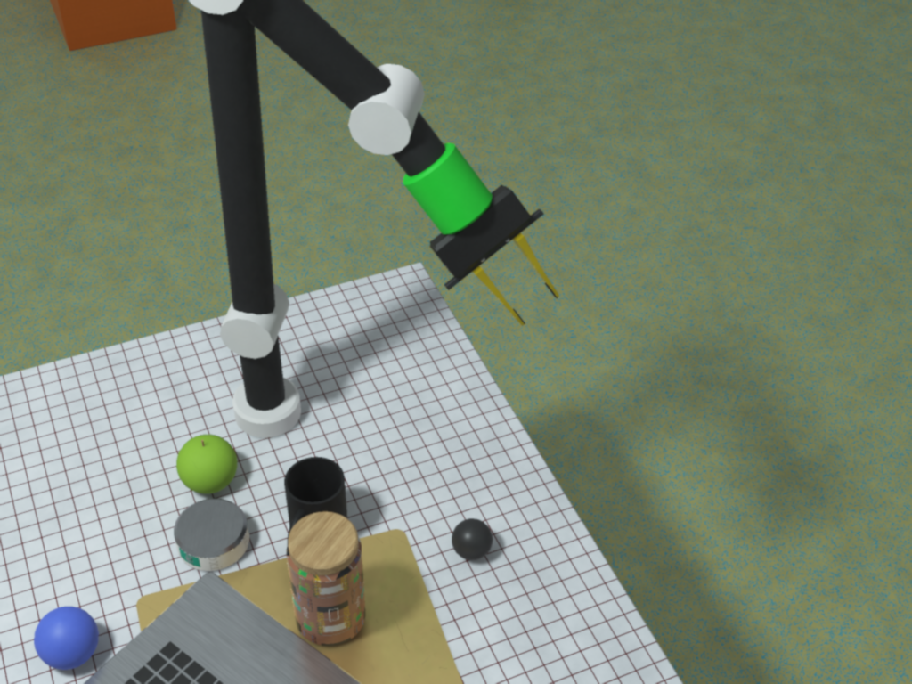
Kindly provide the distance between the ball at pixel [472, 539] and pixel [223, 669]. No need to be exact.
0.3 meters.
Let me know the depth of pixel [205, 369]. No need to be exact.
1.6 meters.
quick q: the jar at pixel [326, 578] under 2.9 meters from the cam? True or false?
True.
